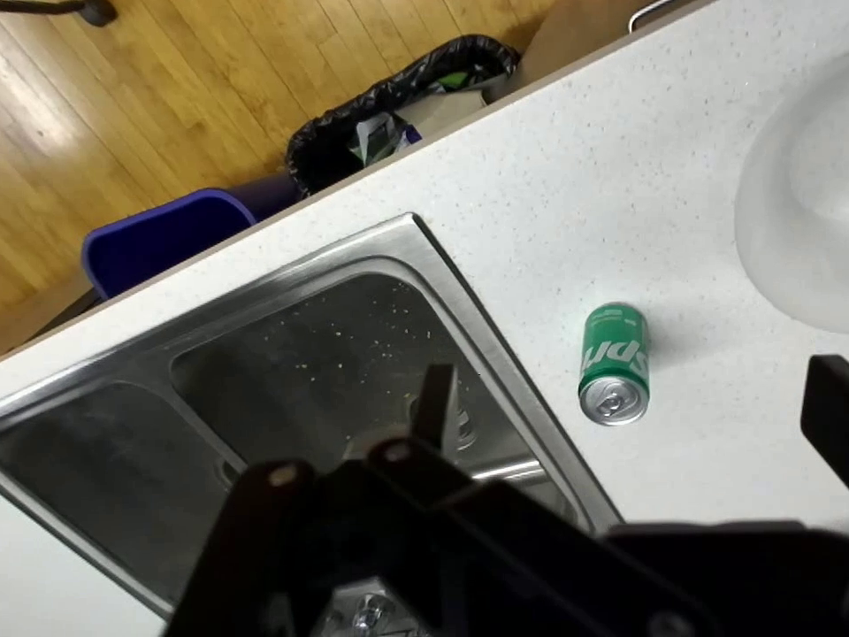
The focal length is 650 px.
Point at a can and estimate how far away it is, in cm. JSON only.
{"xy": [615, 334], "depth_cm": 55.2}
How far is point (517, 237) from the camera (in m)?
0.558
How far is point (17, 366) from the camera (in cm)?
77.7
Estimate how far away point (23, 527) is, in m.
1.003
